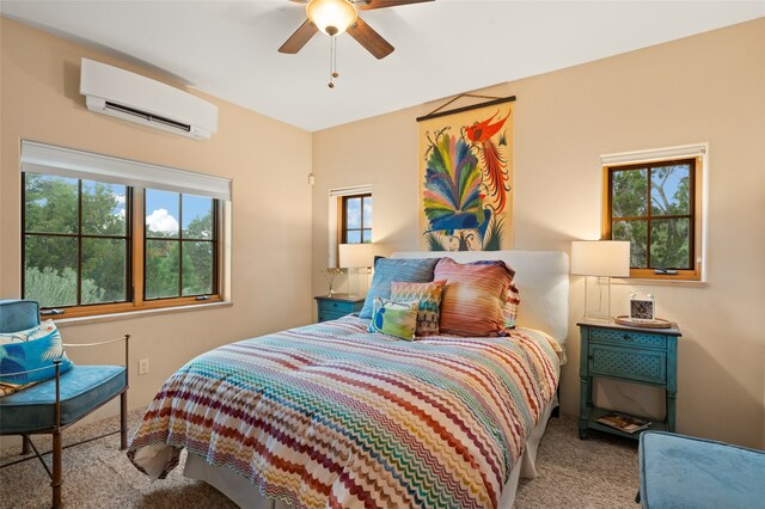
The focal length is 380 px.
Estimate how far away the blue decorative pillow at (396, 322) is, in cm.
230.9
